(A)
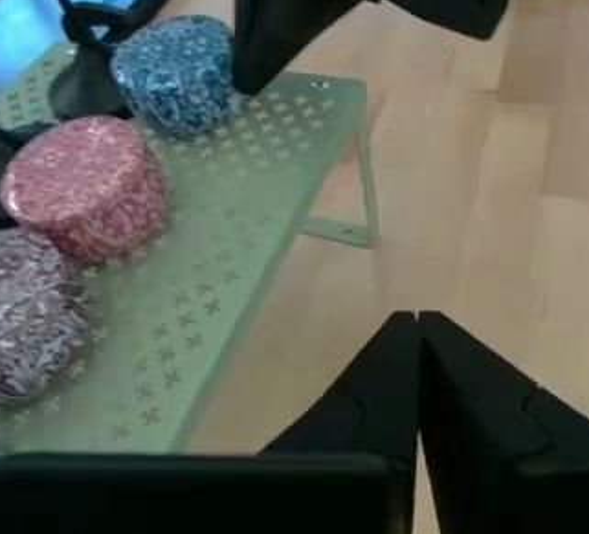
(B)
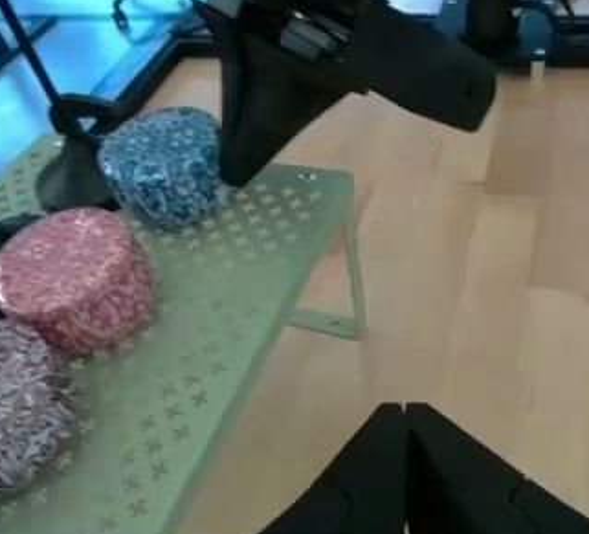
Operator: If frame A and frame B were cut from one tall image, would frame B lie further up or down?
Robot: Up.
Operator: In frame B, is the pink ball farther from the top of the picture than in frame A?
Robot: Yes.
